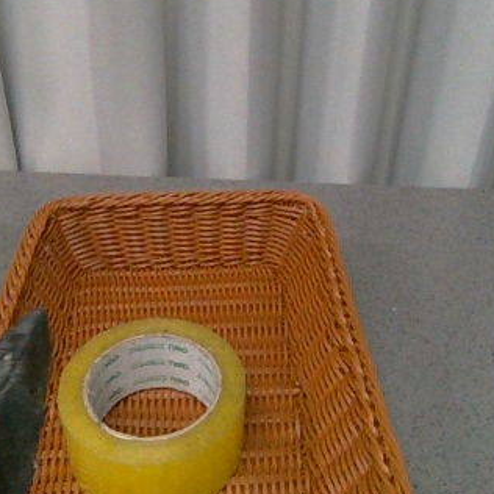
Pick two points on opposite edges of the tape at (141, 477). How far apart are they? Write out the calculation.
Real size ≈ 10.1 cm
Opposite edges: (60, 418), (243, 418)
Size in the image = 243 - 60 = 183 px
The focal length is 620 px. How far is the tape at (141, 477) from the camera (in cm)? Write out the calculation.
Depth = focal length * real size / size in the image = 620 * 10.1 / 183 = 34.2 cm
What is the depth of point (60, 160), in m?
0.700
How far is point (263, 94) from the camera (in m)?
0.657
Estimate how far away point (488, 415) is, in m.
0.419
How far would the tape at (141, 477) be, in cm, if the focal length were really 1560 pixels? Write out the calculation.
Depth = focal length * real size / size in the image = 1560 * 10.1 / 183 = 86.1 cm
